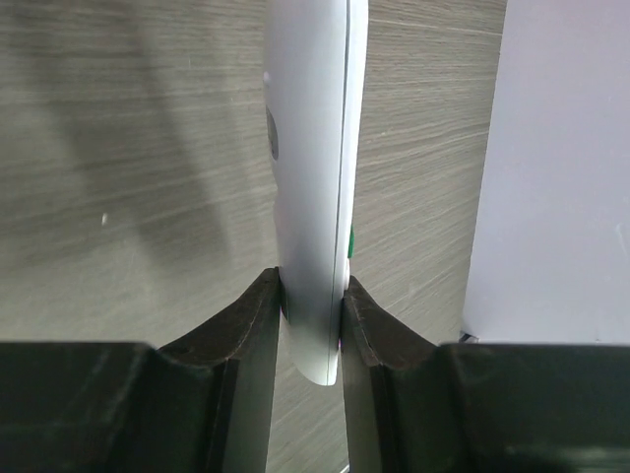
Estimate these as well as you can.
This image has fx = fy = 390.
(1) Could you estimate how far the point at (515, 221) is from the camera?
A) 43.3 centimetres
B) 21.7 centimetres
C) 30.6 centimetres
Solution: A
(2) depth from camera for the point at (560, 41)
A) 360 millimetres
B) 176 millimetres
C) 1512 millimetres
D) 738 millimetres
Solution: A
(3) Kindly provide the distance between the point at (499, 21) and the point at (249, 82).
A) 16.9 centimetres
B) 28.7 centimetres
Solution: B
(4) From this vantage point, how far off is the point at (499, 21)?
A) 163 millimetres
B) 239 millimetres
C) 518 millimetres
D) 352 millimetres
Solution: D
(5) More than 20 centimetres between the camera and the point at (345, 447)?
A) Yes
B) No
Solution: A
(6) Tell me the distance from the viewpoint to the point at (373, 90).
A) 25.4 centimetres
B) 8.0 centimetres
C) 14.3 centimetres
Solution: A
